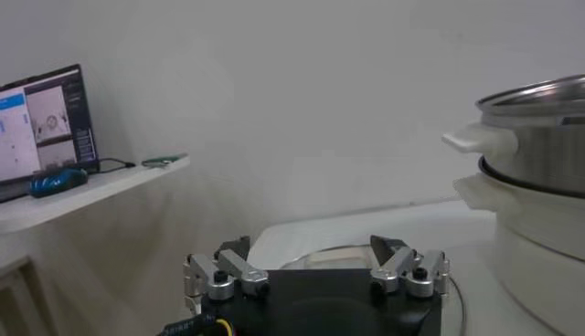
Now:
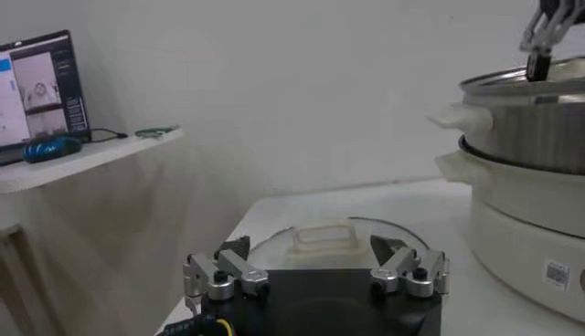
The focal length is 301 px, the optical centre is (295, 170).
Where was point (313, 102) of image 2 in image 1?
[320, 126]
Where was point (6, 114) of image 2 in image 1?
[19, 147]
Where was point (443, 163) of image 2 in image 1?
[463, 188]
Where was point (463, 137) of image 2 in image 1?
[484, 159]
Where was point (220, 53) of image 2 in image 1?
[227, 80]
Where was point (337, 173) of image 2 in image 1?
[348, 196]
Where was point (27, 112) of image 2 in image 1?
[39, 144]
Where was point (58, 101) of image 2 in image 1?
[69, 133]
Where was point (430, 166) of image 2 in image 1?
[445, 187]
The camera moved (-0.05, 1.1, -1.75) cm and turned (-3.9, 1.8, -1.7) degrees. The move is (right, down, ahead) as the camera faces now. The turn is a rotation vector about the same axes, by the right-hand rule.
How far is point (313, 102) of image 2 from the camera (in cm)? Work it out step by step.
Same point in image 1: (320, 126)
Lens distortion: small
Corrected for the turn = (320, 126) rotated by (3.9, -1.8, 1.7) degrees = (312, 106)
Disparity in y = 106 - 102 = 4 px, too small to triangulate
Depth by eye ~ 67.3 cm
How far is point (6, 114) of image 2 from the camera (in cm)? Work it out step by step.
Same point in image 1: (19, 147)
Lens distortion: small
Corrected for the turn = (19, 147) rotated by (3.9, -1.8, 1.7) degrees = (0, 117)
Disparity in x = 0 - 6 = -6 px, too small to triangulate
Depth by eye ~ 75.2 cm
